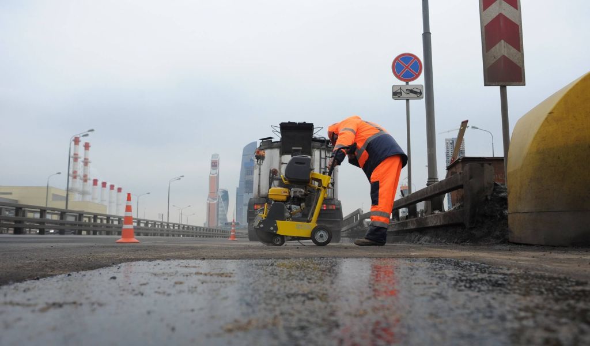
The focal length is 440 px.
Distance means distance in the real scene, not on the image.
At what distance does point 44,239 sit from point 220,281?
406 inches

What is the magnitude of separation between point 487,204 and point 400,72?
179 inches

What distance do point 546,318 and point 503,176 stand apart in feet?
30.4

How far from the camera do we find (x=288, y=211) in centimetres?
668

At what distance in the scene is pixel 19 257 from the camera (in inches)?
139

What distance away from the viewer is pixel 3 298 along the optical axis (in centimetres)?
146

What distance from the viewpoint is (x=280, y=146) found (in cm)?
1186

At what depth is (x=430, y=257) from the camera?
2977 mm

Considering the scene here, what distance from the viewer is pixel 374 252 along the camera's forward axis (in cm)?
391

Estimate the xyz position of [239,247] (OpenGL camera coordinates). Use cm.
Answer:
(-68, -91, -539)

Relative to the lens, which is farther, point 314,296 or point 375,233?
point 375,233

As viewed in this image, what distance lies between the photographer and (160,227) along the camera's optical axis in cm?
2792

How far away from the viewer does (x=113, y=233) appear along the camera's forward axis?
65.1ft

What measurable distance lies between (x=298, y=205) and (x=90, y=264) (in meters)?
4.06

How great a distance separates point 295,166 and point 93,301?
4.83 metres

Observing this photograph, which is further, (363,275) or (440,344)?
(363,275)

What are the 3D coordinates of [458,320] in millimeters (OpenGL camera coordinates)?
(393, -354, -1058)

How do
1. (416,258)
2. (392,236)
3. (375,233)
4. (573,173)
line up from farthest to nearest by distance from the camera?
(392,236) → (375,233) → (573,173) → (416,258)

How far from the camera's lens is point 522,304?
4.07 feet

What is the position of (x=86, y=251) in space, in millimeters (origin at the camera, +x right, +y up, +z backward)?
(-2114, -790, -4453)

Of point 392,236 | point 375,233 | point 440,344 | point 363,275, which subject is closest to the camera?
point 440,344

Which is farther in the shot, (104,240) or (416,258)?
(104,240)

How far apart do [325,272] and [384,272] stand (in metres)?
0.28
